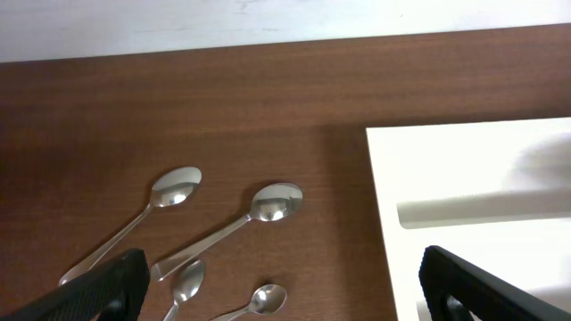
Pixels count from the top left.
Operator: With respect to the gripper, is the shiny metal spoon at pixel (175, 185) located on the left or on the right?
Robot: Left
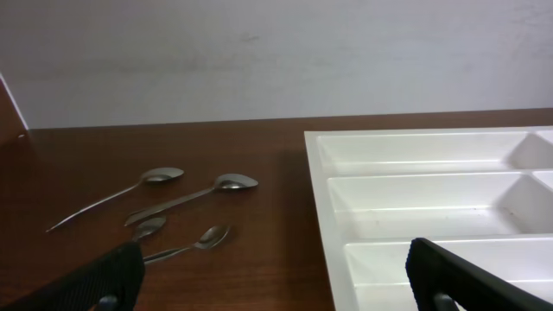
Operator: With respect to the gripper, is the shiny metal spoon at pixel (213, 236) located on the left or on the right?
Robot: Left
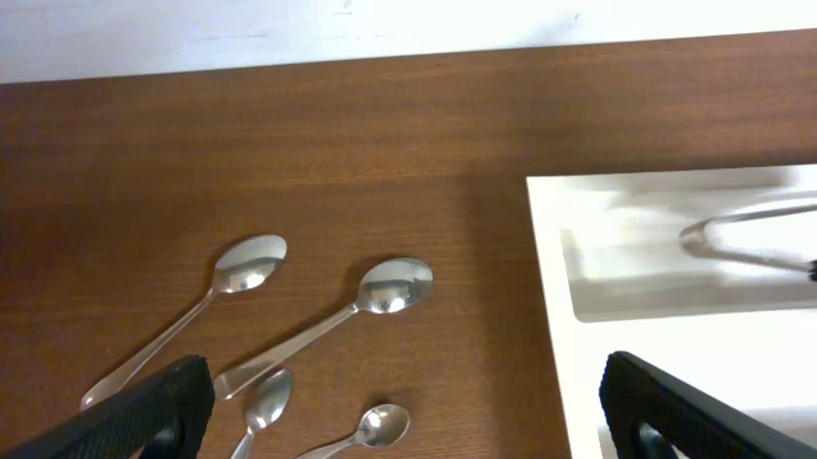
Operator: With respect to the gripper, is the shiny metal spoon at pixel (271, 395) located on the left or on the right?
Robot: Left
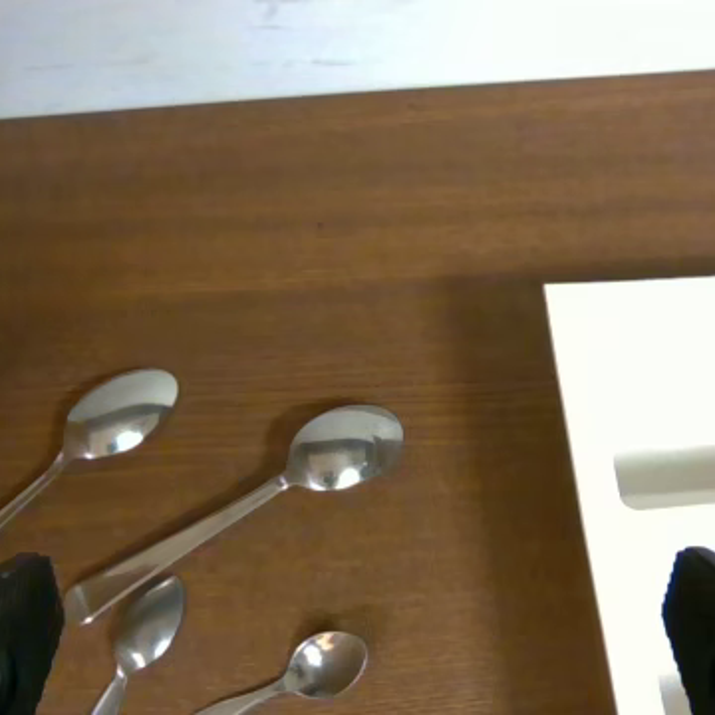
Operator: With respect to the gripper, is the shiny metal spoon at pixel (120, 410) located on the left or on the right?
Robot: Left
